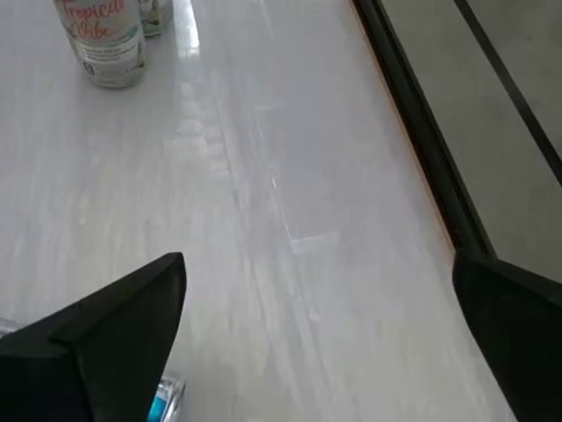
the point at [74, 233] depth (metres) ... 0.272
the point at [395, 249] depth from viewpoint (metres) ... 0.311
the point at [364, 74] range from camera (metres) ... 0.386
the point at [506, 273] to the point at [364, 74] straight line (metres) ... 0.334
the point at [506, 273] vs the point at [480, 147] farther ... point at [480, 147]
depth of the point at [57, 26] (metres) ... 0.349
